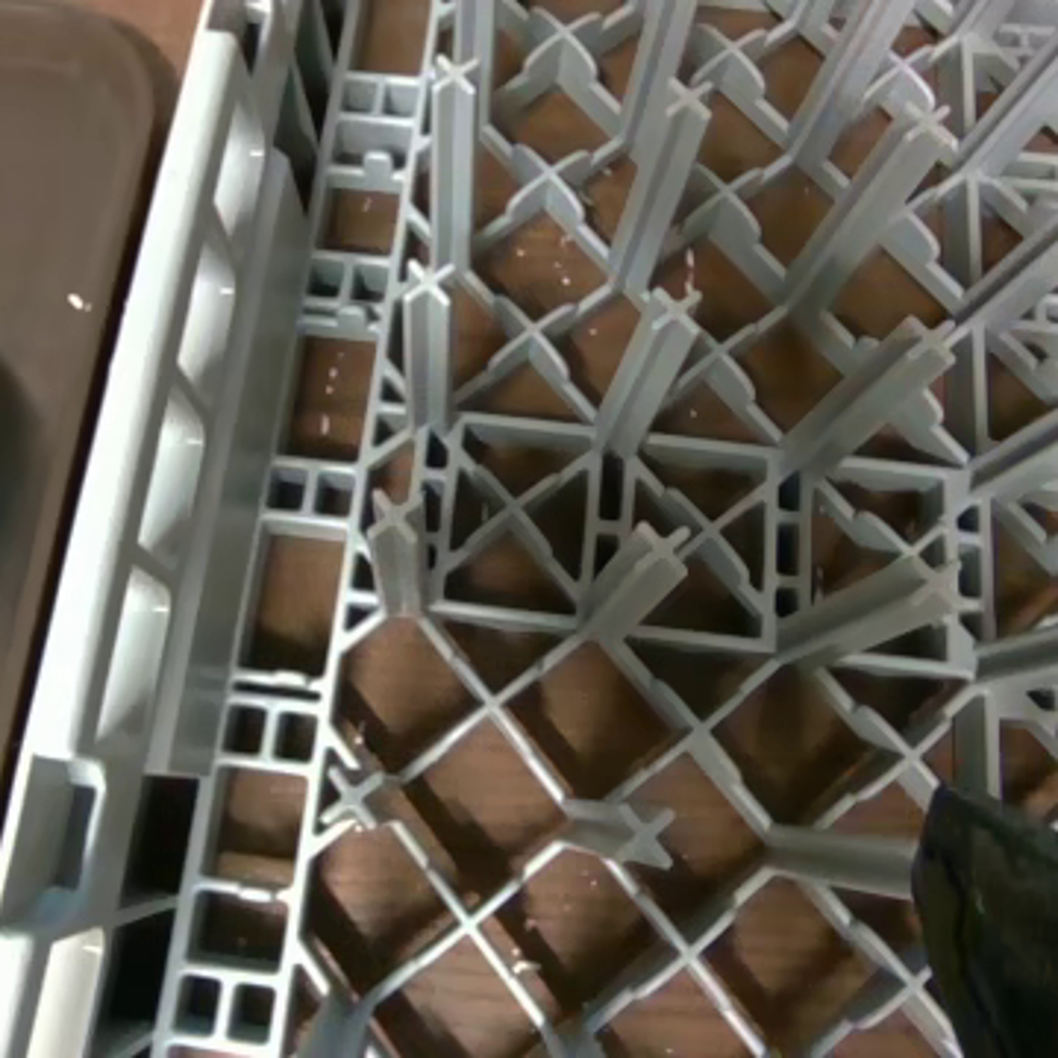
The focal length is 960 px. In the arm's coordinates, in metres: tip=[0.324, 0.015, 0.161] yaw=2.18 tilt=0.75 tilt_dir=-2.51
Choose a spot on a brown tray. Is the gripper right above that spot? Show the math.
Brown tray: at (86, 177)
Going straight down, the gripper lands at: (438, 852)
Error right in the image: about -0.119 m
Error up in the image: about 0.211 m
Image right, in the arm's axes = (cos(yaw), sin(yaw)) = (cos(2.18), sin(2.18)) = (-0.572, 0.820)
Image up, in the arm's axes = (-sin(yaw), cos(yaw)) = (-0.820, -0.572)
Move = error right * image right + error up * image up = -0.119 * (-0.572, 0.820) + 0.211 * (-0.820, -0.572) = (-0.105, -0.218) m
Goal = tip + move = (0.324, 0.015) + (-0.105, -0.218) = (0.219, -0.203) m
Length of the move = sqrt((-0.105)^2 + (-0.218)^2) = 0.242 m
Lined up (within 0.02 m)? 0.242 >= 0.02, so no
